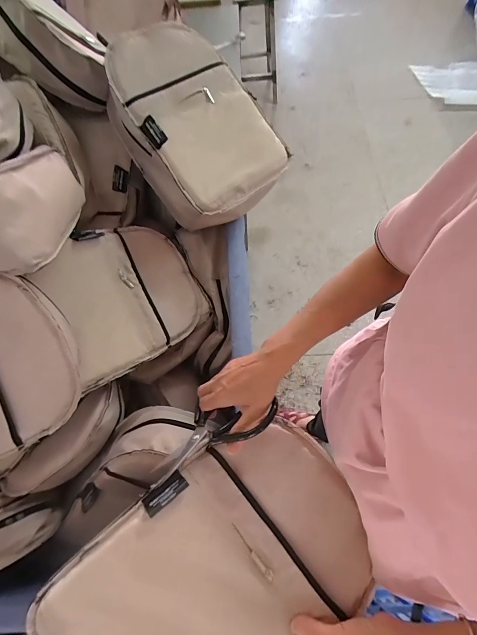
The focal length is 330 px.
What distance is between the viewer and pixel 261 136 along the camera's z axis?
0.717 meters

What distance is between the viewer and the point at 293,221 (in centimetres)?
159.3

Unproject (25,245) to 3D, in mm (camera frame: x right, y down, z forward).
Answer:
(-291, -98, 451)

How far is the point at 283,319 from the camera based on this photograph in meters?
1.441

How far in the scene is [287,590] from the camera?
402 millimetres

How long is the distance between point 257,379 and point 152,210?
1.955 ft

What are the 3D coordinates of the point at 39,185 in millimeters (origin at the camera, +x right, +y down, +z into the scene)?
(-295, -195, 487)

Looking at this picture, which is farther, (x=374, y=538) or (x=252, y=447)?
(x=252, y=447)

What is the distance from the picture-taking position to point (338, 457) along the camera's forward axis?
41.3cm

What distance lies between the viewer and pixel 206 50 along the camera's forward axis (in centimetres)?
68.0

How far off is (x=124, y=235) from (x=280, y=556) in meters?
0.623

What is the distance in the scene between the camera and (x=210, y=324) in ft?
2.460

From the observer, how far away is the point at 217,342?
749 millimetres

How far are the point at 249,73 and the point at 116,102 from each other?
1.639m

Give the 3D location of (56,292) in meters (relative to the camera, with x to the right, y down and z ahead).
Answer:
(-0.325, -0.045, 0.589)

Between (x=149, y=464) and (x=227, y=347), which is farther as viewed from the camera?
(x=227, y=347)

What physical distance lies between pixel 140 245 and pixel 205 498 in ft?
1.665

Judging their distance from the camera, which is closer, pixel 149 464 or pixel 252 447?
pixel 252 447

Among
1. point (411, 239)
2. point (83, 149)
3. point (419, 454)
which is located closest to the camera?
point (419, 454)

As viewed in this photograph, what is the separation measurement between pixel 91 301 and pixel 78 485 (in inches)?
16.69

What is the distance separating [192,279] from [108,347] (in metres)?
0.247

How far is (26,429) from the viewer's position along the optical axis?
1.632 ft

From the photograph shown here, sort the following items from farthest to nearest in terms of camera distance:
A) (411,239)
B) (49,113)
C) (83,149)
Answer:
(83,149) → (49,113) → (411,239)
